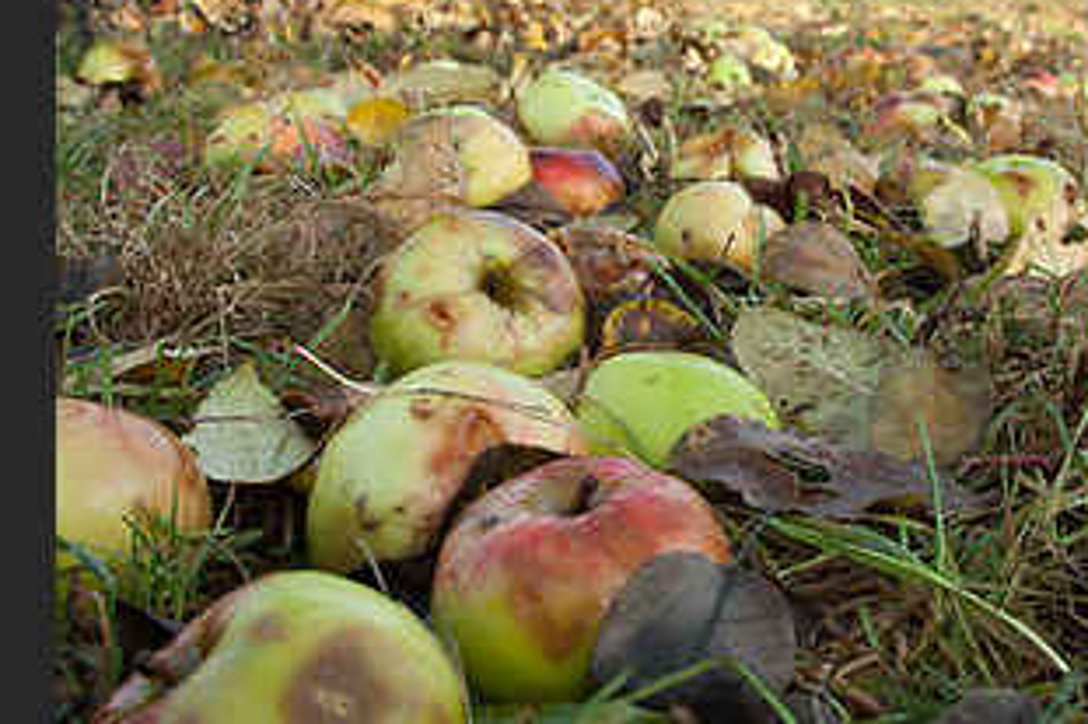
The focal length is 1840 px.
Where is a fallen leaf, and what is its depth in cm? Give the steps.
Position in the image: (806, 473)
Opposite edges: (673, 452), (981, 501)
Apparent size = √((981 - 673)² + (501 - 452)²) = 312 px
Actual size ≈ 8.1 cm
Distance = focal length · actual size / apparent size = 1840 · 8.1 / 312 = 47.8 cm
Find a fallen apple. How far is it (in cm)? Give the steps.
Position in the image: (557, 568)
Opposite edges: (456, 648), (673, 477)
Apparent size = √((673 - 456)² + (648 - 477)²) = 276 px
Actual size ≈ 7.0 cm
Distance = focal length · actual size / apparent size = 1840 · 7.0 / 276 = 46.7 cm
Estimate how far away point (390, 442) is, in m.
0.472
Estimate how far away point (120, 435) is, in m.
0.471
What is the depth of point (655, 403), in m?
0.482
